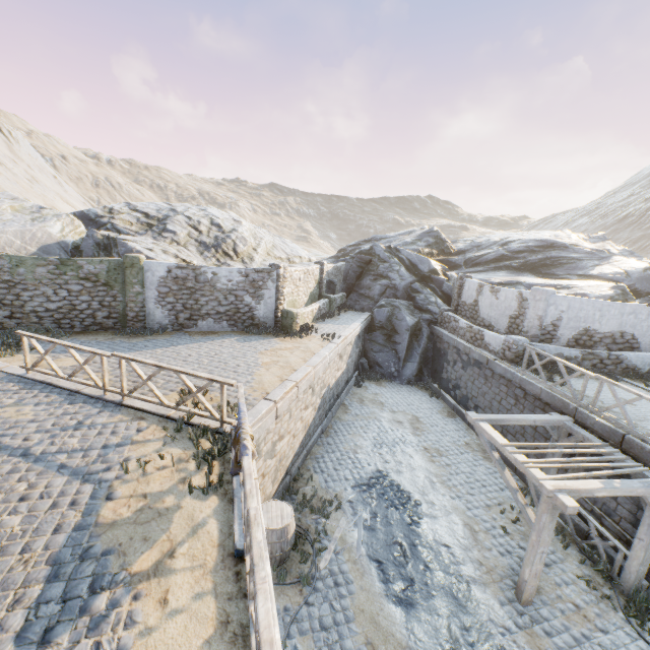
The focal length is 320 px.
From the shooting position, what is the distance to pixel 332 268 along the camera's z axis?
2330 centimetres

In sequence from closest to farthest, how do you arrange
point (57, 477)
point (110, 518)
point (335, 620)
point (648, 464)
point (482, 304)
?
point (110, 518), point (57, 477), point (335, 620), point (648, 464), point (482, 304)

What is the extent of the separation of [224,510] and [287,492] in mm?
5399

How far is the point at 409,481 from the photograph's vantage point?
11.0m

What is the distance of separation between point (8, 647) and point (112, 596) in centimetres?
89

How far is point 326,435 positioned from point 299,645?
23.8ft

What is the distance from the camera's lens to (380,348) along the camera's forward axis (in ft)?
65.8

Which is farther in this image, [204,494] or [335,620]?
[335,620]

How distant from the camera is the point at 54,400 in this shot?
7996 mm

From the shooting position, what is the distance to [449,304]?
21.5 meters

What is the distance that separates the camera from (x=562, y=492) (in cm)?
664

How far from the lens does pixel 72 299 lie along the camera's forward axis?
13.0m

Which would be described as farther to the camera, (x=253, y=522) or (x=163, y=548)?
(x=163, y=548)

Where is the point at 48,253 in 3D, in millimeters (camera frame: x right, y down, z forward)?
(-12840, -3322, 15078)

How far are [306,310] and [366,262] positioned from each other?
28.6 ft

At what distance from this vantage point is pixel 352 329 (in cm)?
1684

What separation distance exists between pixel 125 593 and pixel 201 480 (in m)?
1.95

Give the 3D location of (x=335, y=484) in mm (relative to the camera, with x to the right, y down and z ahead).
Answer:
(347, 5206, 10578)

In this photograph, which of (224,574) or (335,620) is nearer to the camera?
(224,574)

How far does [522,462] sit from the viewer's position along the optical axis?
7.45m

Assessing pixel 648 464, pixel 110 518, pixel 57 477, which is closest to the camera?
pixel 110 518

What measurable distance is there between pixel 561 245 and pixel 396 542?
27.7 metres

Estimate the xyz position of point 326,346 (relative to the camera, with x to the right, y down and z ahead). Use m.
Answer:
(0.06, 0.91, 13.59)
